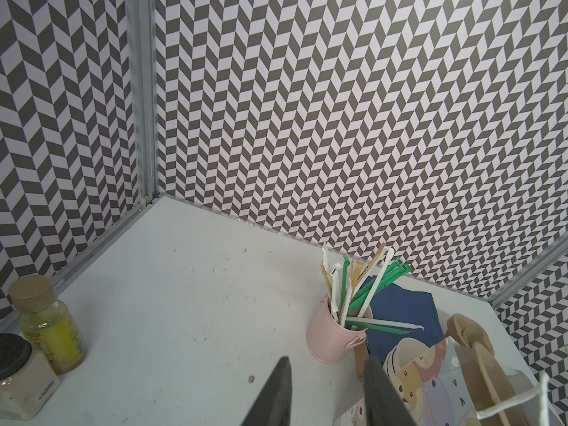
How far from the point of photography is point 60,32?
40.1cm

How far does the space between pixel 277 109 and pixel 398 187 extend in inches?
14.14

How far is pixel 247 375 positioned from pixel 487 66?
0.73 m

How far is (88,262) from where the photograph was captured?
1.626 feet

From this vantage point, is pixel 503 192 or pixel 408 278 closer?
pixel 503 192

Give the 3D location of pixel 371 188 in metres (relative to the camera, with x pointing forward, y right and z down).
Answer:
(0.621, 0.241, -0.060)

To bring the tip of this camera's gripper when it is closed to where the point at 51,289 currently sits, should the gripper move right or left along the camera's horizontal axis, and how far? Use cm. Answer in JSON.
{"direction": "left", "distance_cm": 25.9}

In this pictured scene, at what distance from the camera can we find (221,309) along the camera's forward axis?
0.48 m

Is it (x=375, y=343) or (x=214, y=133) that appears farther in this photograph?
(x=214, y=133)

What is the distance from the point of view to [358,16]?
46.0 centimetres

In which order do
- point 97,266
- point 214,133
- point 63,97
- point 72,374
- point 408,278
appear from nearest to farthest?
1. point 72,374
2. point 63,97
3. point 97,266
4. point 214,133
5. point 408,278

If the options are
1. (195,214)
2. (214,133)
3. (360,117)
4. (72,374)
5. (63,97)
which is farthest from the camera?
(195,214)

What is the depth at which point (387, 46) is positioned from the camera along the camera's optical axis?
1.552ft

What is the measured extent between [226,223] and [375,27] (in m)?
0.53

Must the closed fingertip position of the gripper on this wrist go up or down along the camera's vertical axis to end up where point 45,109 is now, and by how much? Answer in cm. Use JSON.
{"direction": "up", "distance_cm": 19.4}

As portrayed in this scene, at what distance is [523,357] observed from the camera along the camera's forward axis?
2.086 feet

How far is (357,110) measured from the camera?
0.54 metres

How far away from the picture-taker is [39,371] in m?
0.30

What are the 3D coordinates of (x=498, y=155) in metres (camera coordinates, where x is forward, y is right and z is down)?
(0.537, 0.537, -0.137)

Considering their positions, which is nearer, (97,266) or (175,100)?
(97,266)

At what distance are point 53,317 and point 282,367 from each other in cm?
33.9

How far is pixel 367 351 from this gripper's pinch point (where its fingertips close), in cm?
41.4

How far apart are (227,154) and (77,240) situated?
337 mm

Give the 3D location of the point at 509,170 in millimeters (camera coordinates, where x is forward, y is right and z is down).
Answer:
(549, 582, -107)

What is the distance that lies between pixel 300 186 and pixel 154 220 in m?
0.36

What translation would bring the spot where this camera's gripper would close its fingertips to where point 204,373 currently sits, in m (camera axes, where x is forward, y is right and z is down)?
(0.298, -0.139, 0.186)

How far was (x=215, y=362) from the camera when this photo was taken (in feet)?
1.33
